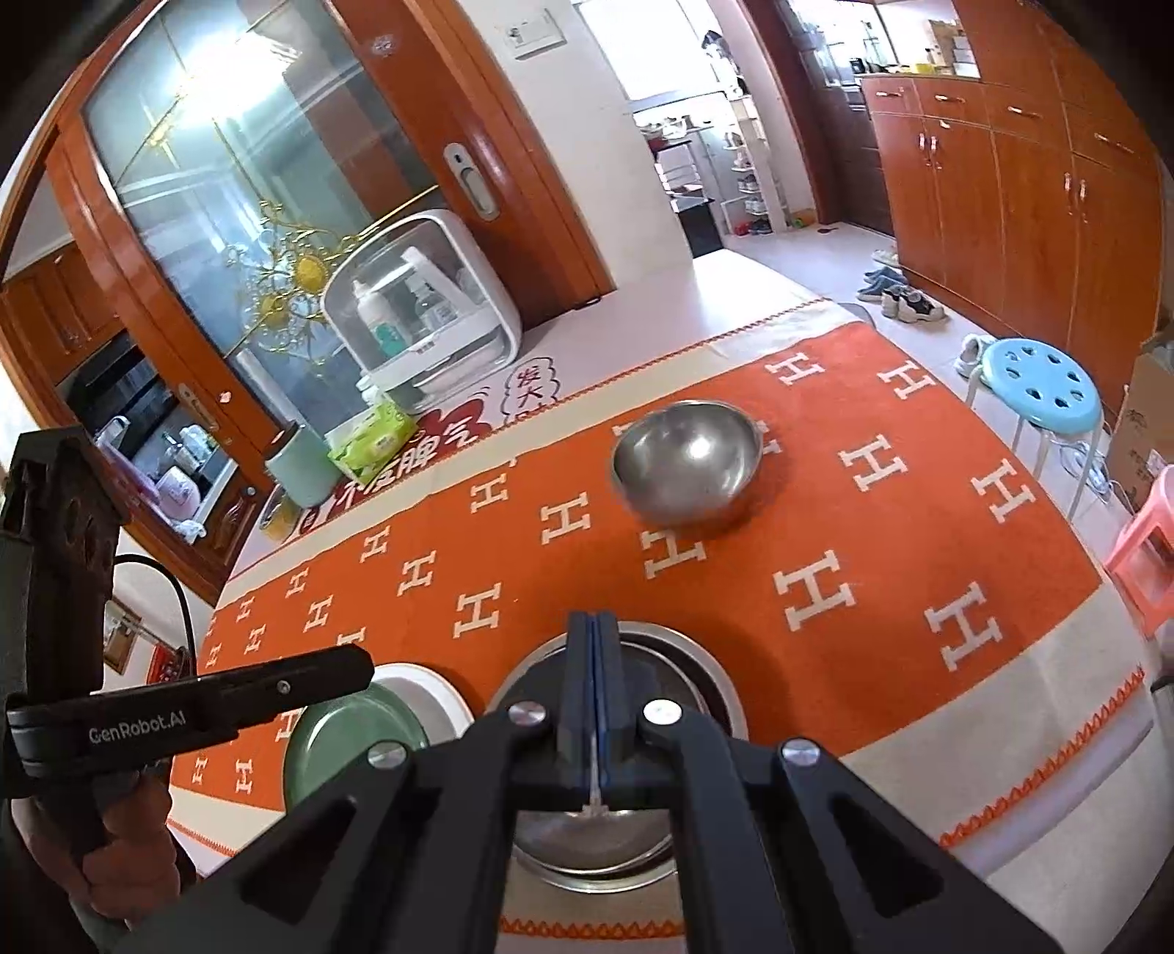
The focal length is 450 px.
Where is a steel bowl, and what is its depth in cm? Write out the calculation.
Location: (682, 465)
Edges: (611, 464), (759, 464)
Apparent span = 759 - 611 = 148 px
Real span: about 10.6 cm
Depth = focal length * real span / apparent span = 450 * 10.6 / 148 = 32.2 cm
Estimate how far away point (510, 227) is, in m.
0.660
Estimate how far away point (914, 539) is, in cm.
24.1
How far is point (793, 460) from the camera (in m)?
0.331
